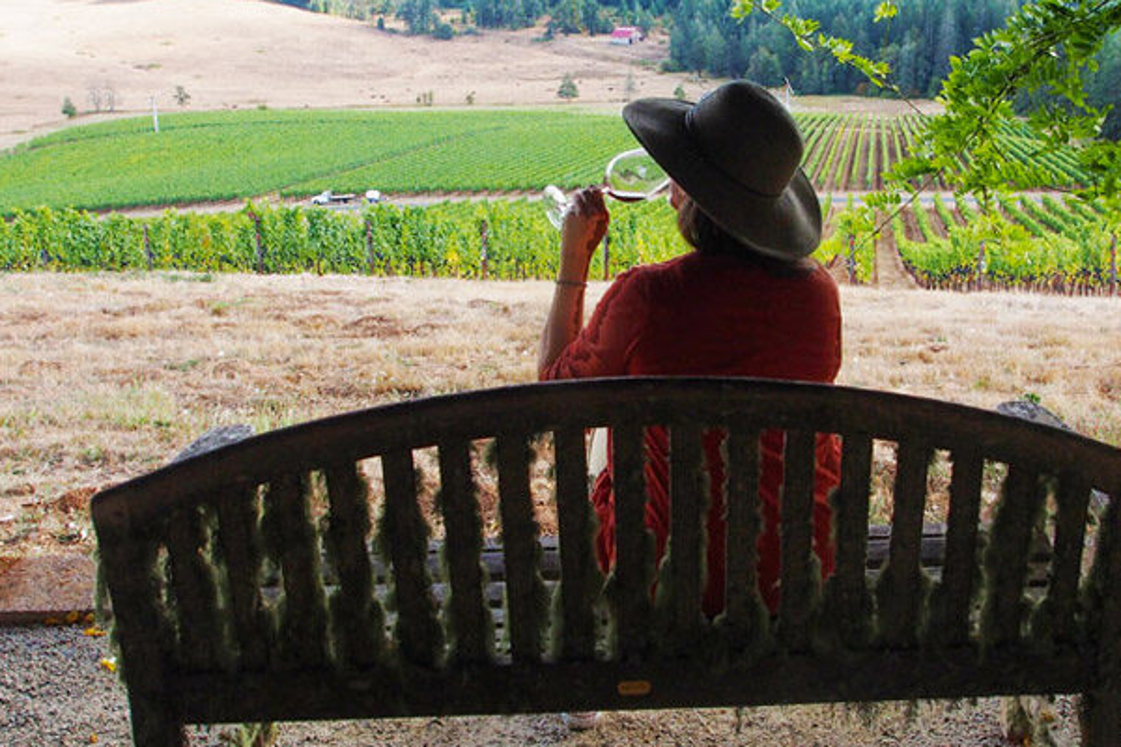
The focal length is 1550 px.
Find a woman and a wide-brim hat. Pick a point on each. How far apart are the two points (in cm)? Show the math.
Woman: pixel (710, 299), depth ≈ 239.3 cm
Wide-brim hat: pixel (735, 163), depth ≈ 246.3 cm
Offset across the image ≈ 22.1 cm
Depth offset = 246.3 - 239.3 = 7.0 cm
Straight-line distance = √(offset across the image² + depth offset²) = √(22.1² + 7.0²) = 23.2 cm
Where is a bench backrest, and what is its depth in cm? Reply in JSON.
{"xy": [533, 596], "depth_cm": 218.7}
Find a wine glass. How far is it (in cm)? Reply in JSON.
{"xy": [613, 185], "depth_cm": 278.4}
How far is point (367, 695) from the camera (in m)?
2.18
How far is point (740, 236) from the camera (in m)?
2.39
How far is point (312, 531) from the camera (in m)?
2.14
